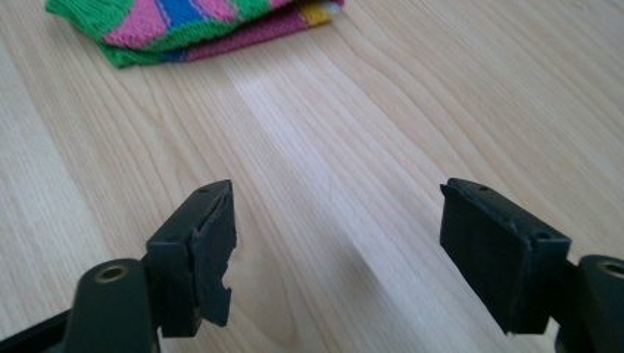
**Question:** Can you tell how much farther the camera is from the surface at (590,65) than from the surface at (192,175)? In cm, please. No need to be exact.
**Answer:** 8 cm

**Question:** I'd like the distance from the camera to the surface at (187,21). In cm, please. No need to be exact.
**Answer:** 14 cm

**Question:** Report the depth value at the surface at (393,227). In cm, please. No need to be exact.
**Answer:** 14 cm

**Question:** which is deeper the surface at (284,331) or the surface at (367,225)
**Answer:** the surface at (367,225)

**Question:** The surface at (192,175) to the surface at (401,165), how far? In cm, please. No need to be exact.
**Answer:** 9 cm

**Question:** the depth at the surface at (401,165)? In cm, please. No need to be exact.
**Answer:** 15 cm

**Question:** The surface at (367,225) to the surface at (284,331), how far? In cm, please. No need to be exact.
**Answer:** 5 cm

